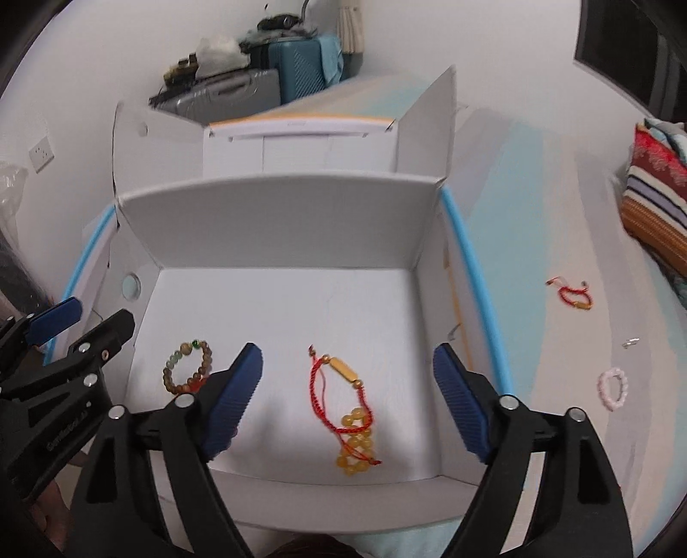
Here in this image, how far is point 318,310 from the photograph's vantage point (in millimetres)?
263

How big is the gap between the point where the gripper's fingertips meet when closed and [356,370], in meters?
0.109

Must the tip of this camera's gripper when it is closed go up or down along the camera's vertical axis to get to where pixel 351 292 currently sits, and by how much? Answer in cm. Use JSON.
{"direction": "up", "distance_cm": 2.3}

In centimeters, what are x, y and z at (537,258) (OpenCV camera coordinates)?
(28.7, -3.3, 33.3)

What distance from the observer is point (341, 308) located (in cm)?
26.5

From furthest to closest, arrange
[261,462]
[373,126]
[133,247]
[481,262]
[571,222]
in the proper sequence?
[571,222] > [373,126] > [481,262] > [133,247] > [261,462]

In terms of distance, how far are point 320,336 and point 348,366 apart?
0.130 feet

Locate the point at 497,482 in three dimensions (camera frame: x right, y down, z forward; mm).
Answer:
(34, 47, 40)

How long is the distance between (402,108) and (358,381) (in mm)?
866

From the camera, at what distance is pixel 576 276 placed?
1.042 ft

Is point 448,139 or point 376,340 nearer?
point 448,139

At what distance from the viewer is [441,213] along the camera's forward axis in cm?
20.4

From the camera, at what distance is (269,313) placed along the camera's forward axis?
25.9 centimetres

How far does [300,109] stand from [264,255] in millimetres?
643

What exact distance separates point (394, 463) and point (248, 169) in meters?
0.452

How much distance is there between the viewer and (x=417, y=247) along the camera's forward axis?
0.871ft

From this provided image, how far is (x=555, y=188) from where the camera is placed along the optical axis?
520mm

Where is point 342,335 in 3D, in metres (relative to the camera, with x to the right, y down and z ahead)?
(-0.008, 0.053, 0.248)

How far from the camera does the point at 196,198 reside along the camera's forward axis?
207 mm

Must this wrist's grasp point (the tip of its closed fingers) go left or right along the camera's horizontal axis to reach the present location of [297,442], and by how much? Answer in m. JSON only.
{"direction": "left", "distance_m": 0.045}

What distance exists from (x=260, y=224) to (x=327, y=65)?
1075 mm

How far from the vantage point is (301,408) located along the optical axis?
206mm

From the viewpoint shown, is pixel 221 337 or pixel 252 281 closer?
pixel 221 337

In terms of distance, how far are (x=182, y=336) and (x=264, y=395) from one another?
0.374 ft

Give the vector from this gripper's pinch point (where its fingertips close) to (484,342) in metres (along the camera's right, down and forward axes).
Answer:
(0.074, -0.001, 0.004)

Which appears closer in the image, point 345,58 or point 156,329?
point 156,329

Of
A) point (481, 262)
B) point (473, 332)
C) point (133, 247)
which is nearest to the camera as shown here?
point (473, 332)
